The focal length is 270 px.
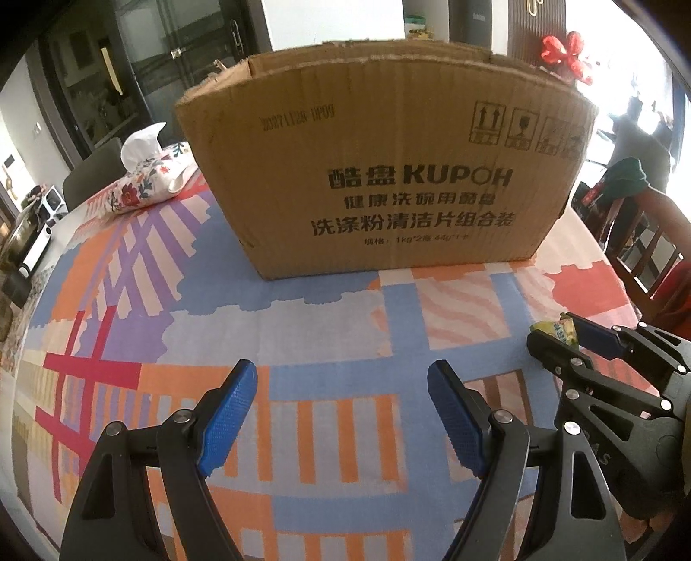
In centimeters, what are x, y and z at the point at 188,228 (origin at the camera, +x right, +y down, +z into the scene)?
(-17.8, -7.5, 26.3)

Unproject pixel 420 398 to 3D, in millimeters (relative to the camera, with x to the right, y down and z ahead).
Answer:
(46, 62, 144)

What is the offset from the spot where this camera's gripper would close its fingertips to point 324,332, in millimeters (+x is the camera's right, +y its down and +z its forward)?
(-11, -9, 44)

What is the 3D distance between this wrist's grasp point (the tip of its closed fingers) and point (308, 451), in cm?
6.0

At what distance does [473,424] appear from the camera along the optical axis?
0.229 feet

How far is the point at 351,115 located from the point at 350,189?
4.2 cm

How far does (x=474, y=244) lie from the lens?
16.9 centimetres

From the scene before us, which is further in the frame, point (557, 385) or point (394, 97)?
point (557, 385)

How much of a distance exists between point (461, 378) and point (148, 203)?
44.3 centimetres

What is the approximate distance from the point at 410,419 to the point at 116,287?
33.2 centimetres

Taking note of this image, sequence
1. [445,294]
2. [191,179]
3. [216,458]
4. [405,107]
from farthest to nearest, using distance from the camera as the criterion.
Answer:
[191,179] → [445,294] → [405,107] → [216,458]

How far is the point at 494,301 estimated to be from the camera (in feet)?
0.56

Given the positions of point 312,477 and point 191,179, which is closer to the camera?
point 312,477

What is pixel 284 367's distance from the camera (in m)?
0.16

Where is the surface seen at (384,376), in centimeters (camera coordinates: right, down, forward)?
(2.5, 5.0, 15.4)

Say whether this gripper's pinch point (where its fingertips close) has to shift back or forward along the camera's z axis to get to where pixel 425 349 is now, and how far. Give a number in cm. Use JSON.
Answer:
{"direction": "forward", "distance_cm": 3.0}

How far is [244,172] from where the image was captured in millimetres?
117

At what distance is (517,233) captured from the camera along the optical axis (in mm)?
156

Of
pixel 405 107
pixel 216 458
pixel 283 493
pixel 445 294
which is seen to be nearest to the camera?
pixel 216 458

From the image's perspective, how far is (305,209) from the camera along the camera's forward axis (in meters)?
0.14

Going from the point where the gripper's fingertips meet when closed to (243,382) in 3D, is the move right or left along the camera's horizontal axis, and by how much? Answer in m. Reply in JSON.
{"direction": "left", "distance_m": 0.041}

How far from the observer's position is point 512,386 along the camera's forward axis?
13.7 centimetres

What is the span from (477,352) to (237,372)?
0.14m

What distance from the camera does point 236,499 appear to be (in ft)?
0.38

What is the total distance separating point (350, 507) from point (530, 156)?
0.22m

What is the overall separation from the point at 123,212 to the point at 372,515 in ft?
1.68

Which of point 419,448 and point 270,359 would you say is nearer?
point 419,448
